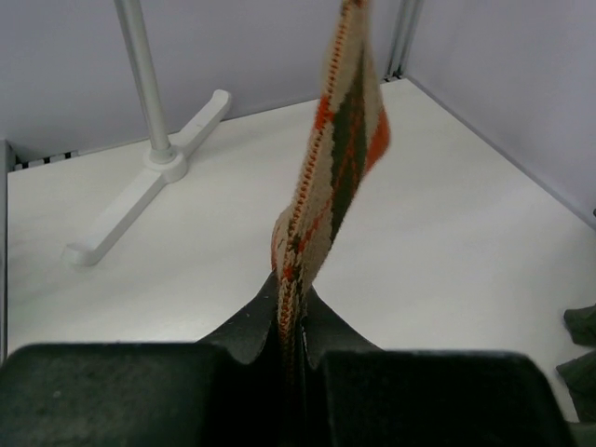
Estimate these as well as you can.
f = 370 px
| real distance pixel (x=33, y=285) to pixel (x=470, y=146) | 64.1 centimetres |
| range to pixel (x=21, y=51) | 48.2 centimetres |
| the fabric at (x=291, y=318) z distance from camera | 9.4 centimetres |
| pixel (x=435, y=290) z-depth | 42.1 centimetres |
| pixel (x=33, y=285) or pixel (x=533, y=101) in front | pixel (x=33, y=285) |
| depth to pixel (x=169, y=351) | 3.5 centimetres |
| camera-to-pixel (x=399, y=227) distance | 47.8 centimetres |
